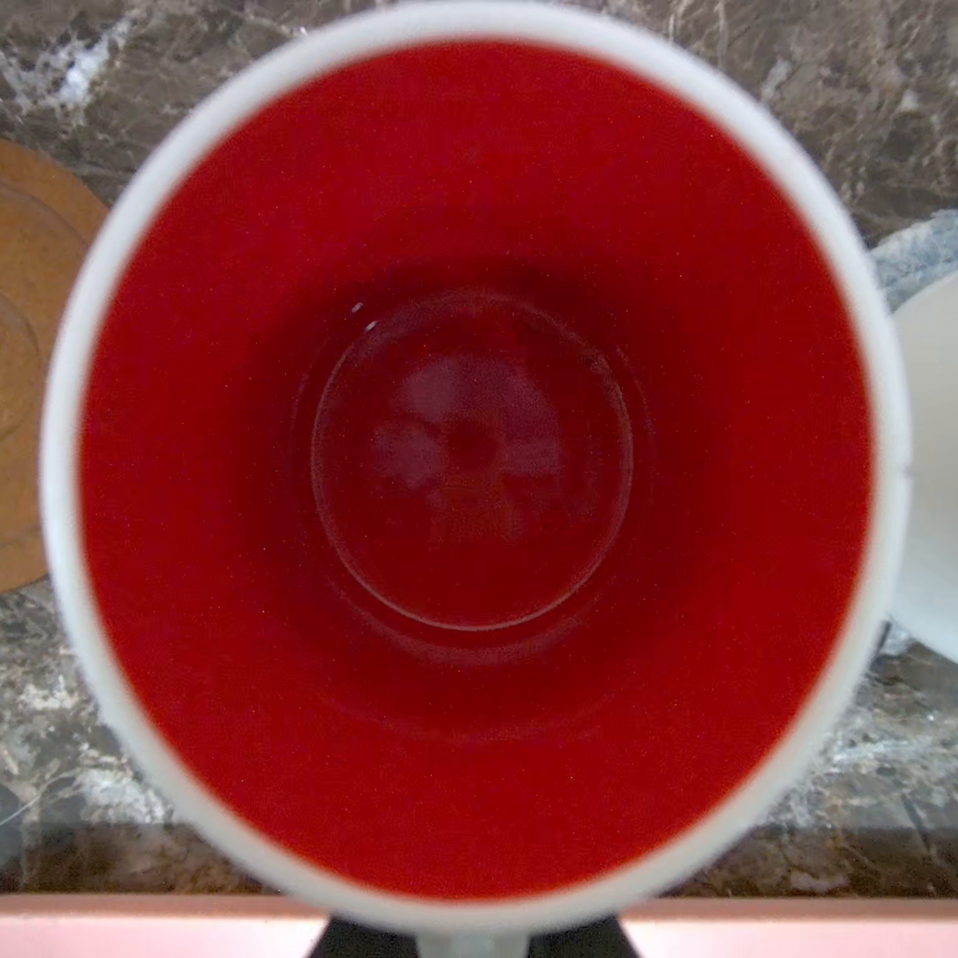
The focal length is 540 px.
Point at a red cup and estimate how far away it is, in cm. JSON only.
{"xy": [473, 467], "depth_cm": 13.2}
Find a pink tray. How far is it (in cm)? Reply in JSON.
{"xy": [15, 926], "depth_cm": 13.2}
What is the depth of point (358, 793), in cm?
6.3
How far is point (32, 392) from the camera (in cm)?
13.9
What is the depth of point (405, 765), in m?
0.071
